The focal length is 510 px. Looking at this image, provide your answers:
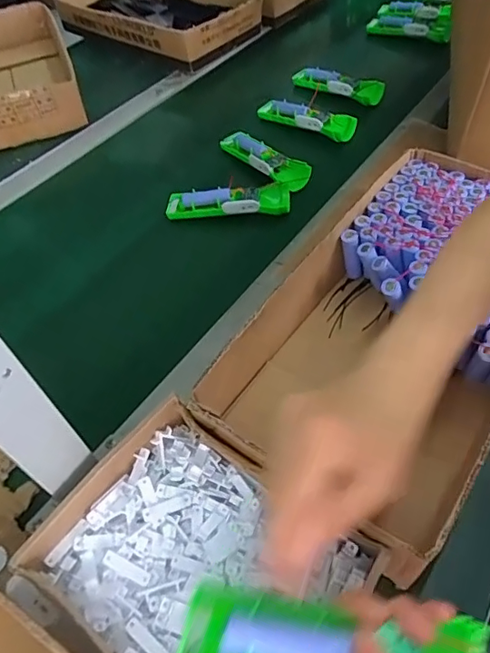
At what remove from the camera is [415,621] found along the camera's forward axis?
0.920 feet

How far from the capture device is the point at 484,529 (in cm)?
49.5

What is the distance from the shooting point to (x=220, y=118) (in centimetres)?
100.4

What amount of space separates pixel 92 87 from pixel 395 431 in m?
1.033

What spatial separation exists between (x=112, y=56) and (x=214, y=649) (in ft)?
3.340

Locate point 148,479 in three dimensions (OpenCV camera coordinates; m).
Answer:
(-0.075, 0.118, 0.418)

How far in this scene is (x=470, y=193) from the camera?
1.778ft

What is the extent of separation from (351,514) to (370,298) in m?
0.310

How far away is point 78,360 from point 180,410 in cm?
40.3

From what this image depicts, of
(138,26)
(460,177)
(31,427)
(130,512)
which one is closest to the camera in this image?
(31,427)

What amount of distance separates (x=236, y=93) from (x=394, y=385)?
0.878 meters

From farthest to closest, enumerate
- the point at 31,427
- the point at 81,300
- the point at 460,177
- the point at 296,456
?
the point at 81,300 → the point at 460,177 → the point at 31,427 → the point at 296,456

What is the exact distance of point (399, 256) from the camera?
50.9 cm

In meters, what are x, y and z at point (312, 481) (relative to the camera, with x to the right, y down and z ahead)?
(0.037, 0.084, 0.284)

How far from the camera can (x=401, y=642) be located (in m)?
0.279

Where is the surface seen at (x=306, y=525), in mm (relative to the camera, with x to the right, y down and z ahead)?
(33, 106, 283)

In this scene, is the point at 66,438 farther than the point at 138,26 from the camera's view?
No

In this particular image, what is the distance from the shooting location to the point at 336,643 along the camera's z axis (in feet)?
0.908

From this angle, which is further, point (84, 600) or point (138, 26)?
point (138, 26)

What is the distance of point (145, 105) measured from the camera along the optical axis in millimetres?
841

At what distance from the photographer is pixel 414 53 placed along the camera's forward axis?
94.9 cm

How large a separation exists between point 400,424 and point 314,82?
27.43 inches
